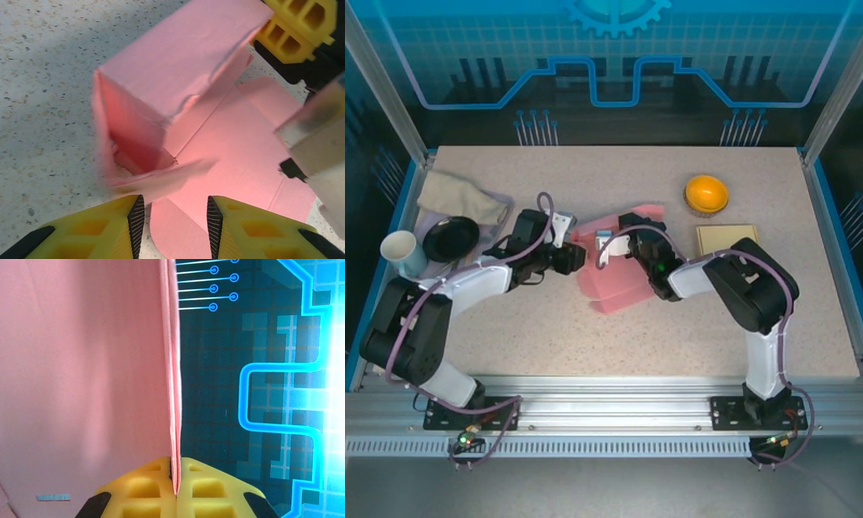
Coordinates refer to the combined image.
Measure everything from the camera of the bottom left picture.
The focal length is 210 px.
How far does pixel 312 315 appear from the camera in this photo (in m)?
0.38

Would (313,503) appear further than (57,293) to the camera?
Yes

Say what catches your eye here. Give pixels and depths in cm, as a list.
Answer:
- pink paper box (81, 367): 13.2 cm

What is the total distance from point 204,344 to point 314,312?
0.20 metres

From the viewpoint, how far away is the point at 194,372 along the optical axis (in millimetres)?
433

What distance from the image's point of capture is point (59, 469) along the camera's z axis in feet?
0.47

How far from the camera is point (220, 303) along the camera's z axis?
0.42 m

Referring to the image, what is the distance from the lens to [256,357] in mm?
404

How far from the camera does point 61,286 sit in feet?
0.39

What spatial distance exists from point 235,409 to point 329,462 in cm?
19.2

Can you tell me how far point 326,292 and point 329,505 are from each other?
1.268 ft

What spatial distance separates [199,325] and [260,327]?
0.380 feet

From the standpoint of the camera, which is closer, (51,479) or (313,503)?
(51,479)

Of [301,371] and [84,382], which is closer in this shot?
[84,382]

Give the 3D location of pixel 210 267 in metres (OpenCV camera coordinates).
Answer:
(0.074, -0.245, 0.417)

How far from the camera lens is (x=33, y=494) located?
0.14 m

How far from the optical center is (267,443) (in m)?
0.41

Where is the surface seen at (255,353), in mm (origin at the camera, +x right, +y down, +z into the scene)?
(157, -71, 404)
